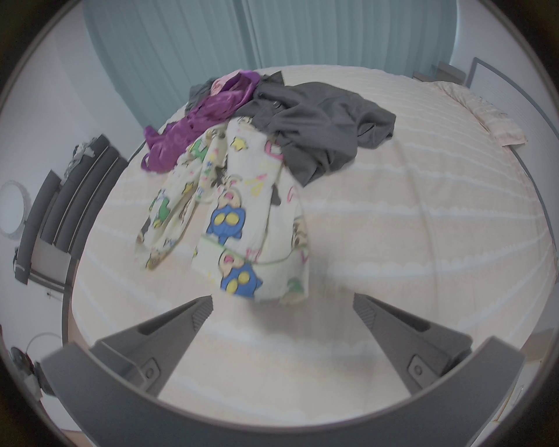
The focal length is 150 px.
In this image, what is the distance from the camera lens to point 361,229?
15.8 cm

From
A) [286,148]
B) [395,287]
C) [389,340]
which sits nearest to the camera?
[389,340]

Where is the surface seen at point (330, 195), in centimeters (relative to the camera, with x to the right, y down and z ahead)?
(6.6, -3.6, 18.5)

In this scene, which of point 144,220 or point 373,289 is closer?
point 373,289

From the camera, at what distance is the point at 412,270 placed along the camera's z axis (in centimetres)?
12.7

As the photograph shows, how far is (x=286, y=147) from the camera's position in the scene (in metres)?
0.163

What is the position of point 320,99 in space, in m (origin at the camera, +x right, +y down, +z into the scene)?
(0.072, -0.211, 0.207)

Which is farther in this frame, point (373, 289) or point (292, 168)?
point (292, 168)

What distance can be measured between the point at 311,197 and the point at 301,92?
201 mm

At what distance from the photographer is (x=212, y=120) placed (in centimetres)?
19.0

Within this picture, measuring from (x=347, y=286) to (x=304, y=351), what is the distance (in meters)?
0.073

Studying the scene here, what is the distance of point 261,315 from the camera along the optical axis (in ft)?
0.430

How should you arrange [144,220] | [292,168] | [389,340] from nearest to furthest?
[389,340] → [292,168] → [144,220]

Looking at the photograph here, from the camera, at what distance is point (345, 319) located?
11.9cm

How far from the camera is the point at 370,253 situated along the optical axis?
5.68 inches

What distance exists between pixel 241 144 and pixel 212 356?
0.239 metres

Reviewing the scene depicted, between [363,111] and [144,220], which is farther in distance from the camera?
[144,220]

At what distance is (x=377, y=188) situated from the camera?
18.1 cm

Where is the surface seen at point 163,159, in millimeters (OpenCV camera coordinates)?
(-222, -123, 232)

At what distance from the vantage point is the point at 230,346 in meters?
0.119

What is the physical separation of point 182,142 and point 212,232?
0.171 metres

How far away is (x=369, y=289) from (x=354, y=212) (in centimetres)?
8.9

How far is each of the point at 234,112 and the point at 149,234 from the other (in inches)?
8.79
